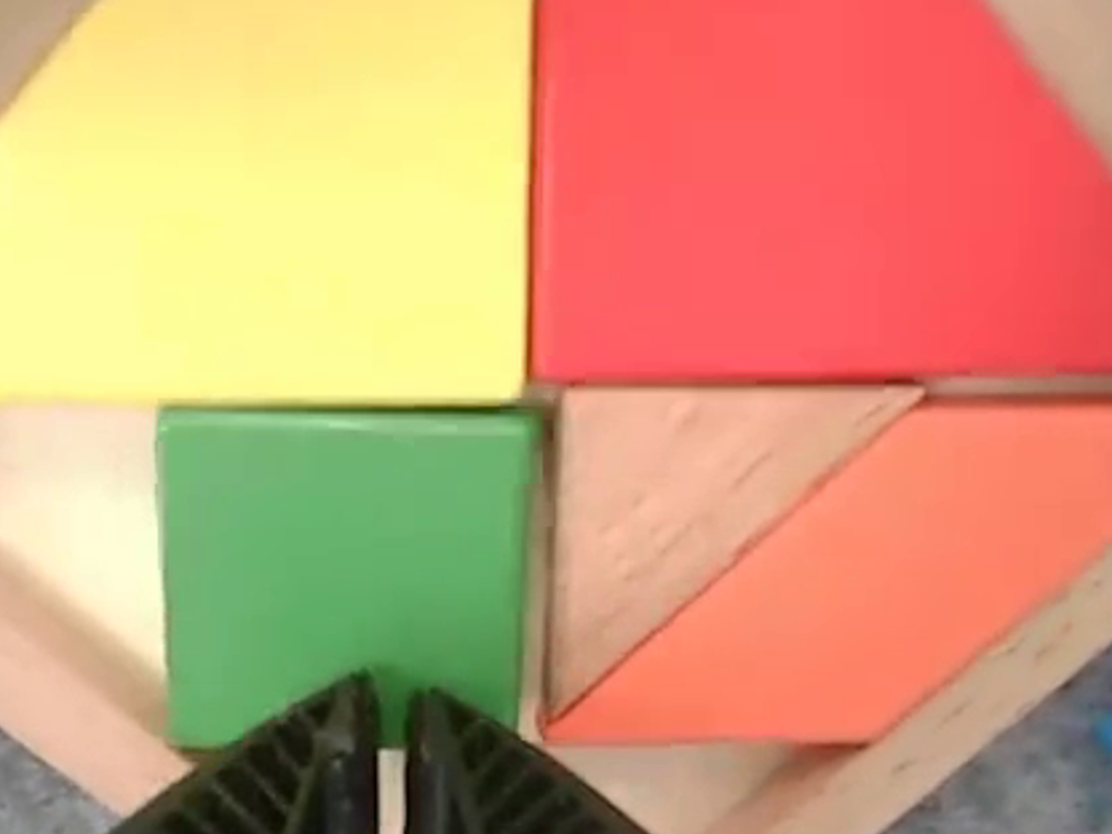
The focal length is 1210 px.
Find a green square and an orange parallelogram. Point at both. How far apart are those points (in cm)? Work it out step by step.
Green square: at (354, 568), depth ≈ 11.9 cm
Orange parallelogram: at (886, 568), depth ≈ 12.1 cm
Gap in the image plane ≈ 5.3 cm
Depth gap = 12.1 − 11.9 = 0.2 cm
Total distance = √(gap in the image plane² + depth gap²) = √(5.3² + 0.2²) = 5.3 cm
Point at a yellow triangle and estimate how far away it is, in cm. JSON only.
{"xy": [247, 183], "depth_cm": 10.8}
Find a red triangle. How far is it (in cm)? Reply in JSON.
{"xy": [805, 126], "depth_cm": 10.7}
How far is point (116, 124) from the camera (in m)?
0.106
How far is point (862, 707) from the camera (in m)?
0.127
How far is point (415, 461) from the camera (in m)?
0.115
